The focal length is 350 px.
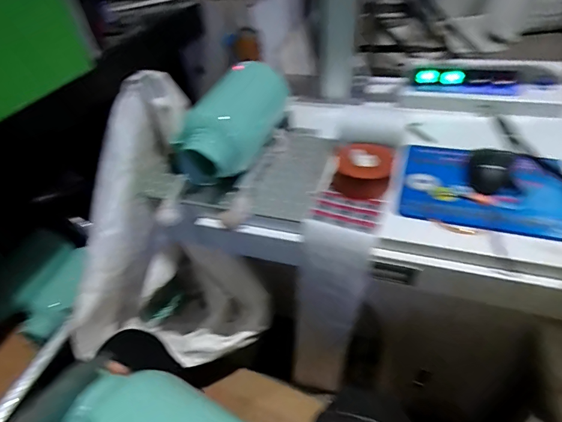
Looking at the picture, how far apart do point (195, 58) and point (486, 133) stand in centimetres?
119.6

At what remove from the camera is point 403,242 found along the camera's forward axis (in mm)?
522

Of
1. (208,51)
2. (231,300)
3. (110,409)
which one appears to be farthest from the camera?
(208,51)

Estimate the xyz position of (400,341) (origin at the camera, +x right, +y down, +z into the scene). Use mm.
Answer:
(270, 294, 790)

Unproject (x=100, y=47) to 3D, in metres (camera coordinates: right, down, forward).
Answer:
(-0.498, -0.451, 0.968)

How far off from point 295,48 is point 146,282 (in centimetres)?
108.8

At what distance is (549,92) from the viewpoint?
0.705 metres

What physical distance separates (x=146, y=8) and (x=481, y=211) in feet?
3.251

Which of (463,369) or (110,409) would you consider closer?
(110,409)

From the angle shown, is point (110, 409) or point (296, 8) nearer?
point (110, 409)

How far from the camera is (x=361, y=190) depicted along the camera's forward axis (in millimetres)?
605

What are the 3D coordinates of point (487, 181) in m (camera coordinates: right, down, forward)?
(0.344, -0.049, 0.586)

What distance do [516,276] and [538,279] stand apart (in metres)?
0.025

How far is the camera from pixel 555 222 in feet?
1.654

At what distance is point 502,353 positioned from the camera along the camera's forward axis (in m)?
0.631

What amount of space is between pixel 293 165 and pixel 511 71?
20.20 inches

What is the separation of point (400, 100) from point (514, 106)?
0.748ft

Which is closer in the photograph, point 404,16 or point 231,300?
point 231,300

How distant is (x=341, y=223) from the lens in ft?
1.775

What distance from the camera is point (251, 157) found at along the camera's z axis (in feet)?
1.991

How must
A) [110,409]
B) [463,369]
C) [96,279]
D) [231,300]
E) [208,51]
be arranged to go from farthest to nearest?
[208,51] → [231,300] → [96,279] → [463,369] → [110,409]

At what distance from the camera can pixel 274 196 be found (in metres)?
0.600

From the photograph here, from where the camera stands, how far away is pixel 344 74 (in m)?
0.848
